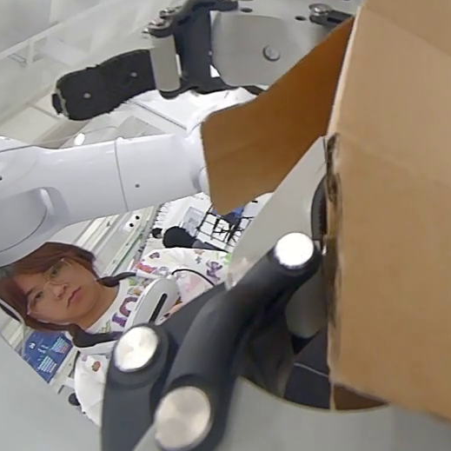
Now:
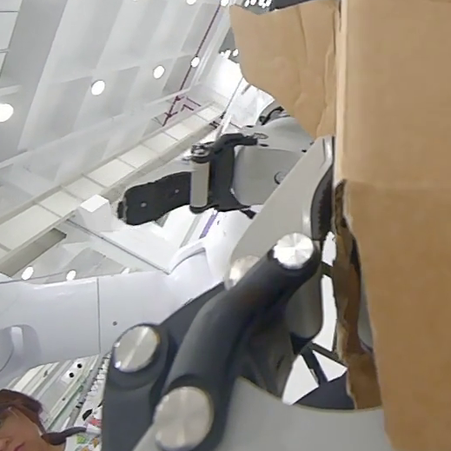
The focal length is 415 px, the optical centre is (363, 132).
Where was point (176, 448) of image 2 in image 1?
on the gripper
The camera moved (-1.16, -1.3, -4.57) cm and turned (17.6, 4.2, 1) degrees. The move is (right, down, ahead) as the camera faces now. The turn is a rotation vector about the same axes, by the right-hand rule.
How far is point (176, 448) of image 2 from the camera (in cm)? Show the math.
Same point in image 1: it moves with the camera, so can't triangulate
Depth by eye ≈ 5.1 cm
